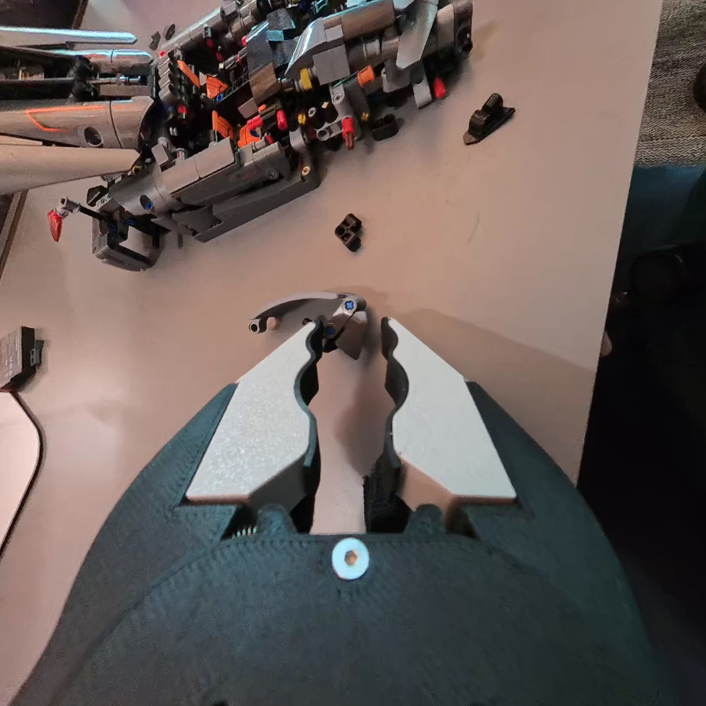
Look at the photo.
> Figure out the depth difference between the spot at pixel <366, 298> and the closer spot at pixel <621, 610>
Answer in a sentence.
The spot at pixel <366, 298> is farther by 0.114 m.
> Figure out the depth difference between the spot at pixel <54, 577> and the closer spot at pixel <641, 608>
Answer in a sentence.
The spot at pixel <54, 577> is farther by 0.125 m.
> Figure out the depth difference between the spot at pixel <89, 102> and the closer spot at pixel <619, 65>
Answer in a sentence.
The spot at pixel <89, 102> is farther by 0.031 m.
